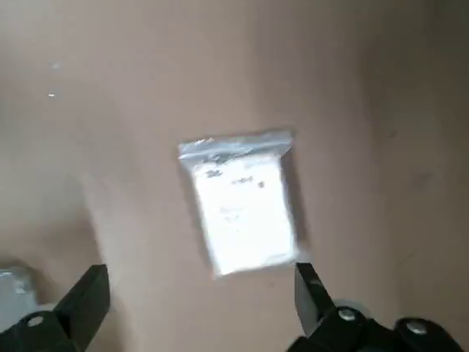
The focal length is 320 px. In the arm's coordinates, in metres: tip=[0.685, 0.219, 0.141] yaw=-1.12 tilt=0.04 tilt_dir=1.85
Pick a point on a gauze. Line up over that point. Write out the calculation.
Gauze: pixel (245, 200)
Spot straight below the gripper: (218, 201)
Gap right in the picture ≈ 0.024 m
Gap up in the picture ≈ 0.002 m
Picture right, in the arm's axes = (cos(yaw), sin(yaw)) = (cos(-1.12), sin(-1.12)) = (0.436, -0.900)
Picture up, in the arm's axes = (-sin(yaw), cos(yaw)) = (0.900, 0.436)
Move = gap right * picture right + gap up * picture up = 0.024 * (0.436, -0.900) + 0.002 * (0.900, 0.436) = (0.012, -0.021) m
Target = tip + move = (0.685, 0.219) + (0.012, -0.021) = (0.697, 0.198) m
Distance to move = sqrt(0.012^2 + (-0.021)^2) = 0.024 m
Lined up to begin with (within 0.02 m)? 0.024 >= 0.02, so no
